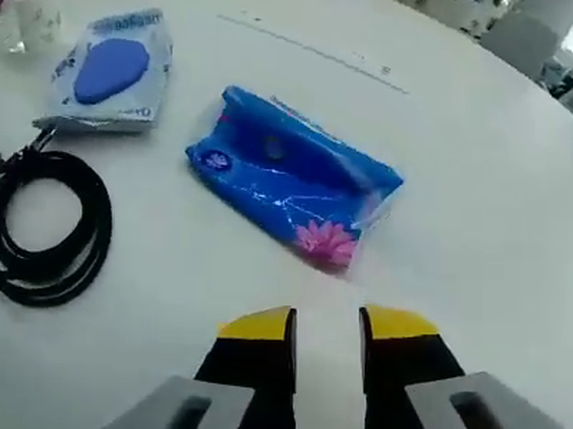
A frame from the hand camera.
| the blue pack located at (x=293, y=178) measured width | 72 mm |
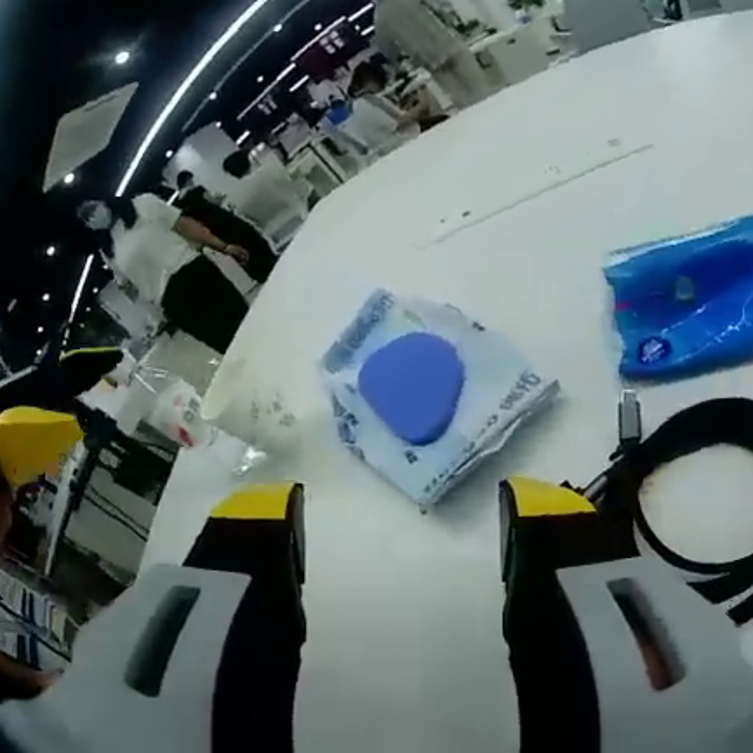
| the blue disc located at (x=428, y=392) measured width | 72 mm |
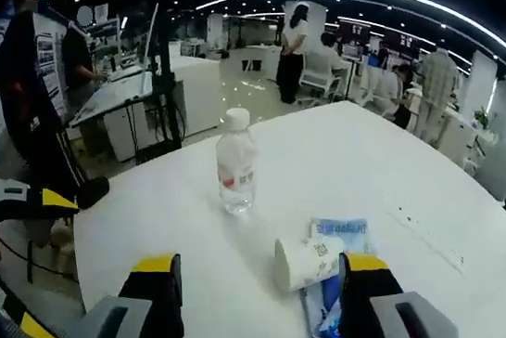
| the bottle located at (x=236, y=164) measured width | 55 mm |
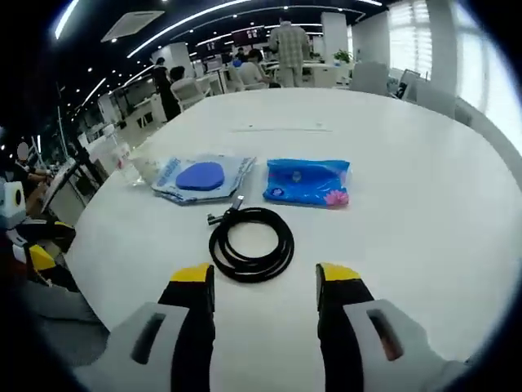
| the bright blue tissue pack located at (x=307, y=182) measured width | 71 mm |
